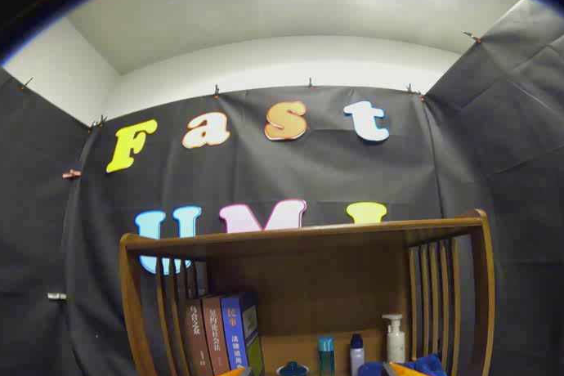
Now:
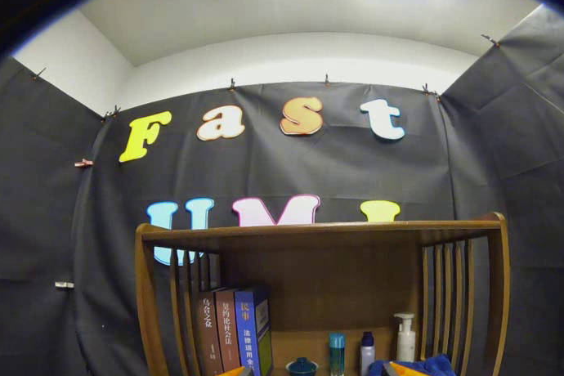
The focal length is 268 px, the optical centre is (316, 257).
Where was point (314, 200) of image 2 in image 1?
[300, 204]
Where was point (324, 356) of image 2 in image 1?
[313, 360]
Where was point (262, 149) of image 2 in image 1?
[247, 156]
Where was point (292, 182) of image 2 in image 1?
[278, 187]
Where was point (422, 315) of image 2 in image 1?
[410, 315]
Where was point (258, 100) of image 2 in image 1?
[242, 106]
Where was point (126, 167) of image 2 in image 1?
[113, 177]
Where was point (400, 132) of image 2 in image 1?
[385, 133]
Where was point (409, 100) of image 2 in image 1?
[393, 101]
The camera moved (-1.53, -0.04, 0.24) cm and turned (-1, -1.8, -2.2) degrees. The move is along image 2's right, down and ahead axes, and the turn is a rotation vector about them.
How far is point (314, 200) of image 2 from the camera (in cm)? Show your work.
In image 1: (300, 204)
Lens distortion: too large to triangulate
Depth: about 110.3 cm
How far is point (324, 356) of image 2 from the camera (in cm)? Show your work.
In image 1: (313, 360)
Lens distortion: too large to triangulate
Depth: about 66.5 cm
